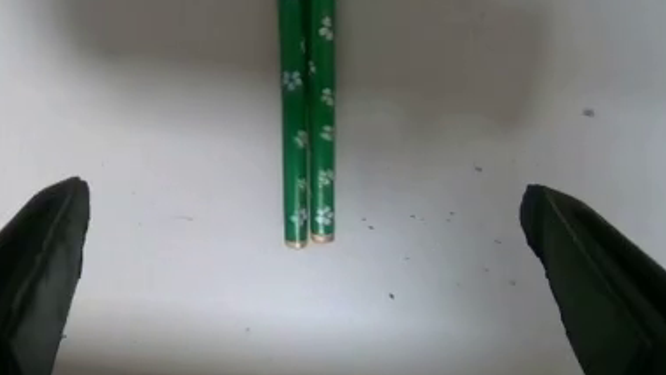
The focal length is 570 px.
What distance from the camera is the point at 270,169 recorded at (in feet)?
0.527

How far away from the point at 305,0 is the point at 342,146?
0.039 metres

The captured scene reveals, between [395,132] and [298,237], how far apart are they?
0.130 ft

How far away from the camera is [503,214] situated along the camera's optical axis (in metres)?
0.164

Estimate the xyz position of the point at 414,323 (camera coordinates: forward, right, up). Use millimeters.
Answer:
(180, 25, -42)

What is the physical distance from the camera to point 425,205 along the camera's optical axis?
0.163 meters

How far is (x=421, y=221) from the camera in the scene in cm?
16.6

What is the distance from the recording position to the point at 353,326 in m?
0.182

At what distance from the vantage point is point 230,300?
18.0 cm

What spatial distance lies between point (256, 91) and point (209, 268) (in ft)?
0.195

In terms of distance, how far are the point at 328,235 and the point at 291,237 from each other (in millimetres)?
10

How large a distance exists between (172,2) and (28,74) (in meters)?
0.046

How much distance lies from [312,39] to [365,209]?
0.050 meters

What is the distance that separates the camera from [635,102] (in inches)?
5.87

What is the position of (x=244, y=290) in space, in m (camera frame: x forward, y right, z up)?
(0.179, -0.028, -0.033)

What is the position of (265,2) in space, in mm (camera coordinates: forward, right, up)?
(142, -17, 45)

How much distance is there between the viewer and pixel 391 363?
0.614ft

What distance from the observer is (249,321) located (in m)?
0.183
